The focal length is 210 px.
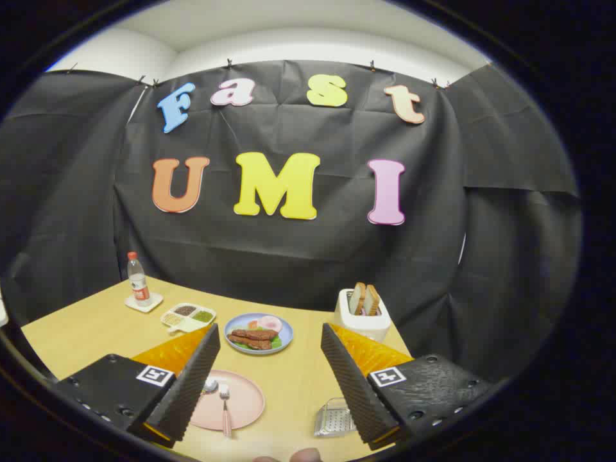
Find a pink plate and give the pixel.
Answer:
[240, 402]

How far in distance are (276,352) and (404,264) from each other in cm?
62.8

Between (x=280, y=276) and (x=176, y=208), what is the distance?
56.8 cm

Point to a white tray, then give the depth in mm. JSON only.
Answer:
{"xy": [187, 316], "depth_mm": 502}

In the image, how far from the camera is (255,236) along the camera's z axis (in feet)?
2.604

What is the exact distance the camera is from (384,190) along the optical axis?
30.29 inches

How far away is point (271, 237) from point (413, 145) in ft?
2.470

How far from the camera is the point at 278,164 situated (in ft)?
2.540

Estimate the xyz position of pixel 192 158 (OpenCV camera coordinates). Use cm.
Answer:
(-49.9, -37.9, 75.8)

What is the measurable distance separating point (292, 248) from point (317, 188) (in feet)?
0.928

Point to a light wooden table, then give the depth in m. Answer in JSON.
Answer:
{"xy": [298, 378], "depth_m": 0.348}

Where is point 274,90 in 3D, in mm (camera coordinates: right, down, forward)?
(-120, -750, 735)

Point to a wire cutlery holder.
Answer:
(334, 418)

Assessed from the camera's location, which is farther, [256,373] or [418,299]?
[418,299]

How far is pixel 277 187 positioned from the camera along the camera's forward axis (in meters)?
0.781

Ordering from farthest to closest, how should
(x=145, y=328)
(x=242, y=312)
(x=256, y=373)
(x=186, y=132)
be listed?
(x=186, y=132) → (x=242, y=312) → (x=145, y=328) → (x=256, y=373)

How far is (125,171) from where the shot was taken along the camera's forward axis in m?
0.717

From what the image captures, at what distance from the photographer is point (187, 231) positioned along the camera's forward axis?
2.582 feet

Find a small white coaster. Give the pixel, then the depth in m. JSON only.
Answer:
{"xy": [144, 301], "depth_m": 0.482}

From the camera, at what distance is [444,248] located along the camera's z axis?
0.771m

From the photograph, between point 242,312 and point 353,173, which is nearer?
point 242,312

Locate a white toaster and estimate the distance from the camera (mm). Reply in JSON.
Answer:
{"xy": [363, 318], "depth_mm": 407}

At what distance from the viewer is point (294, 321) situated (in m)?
0.608
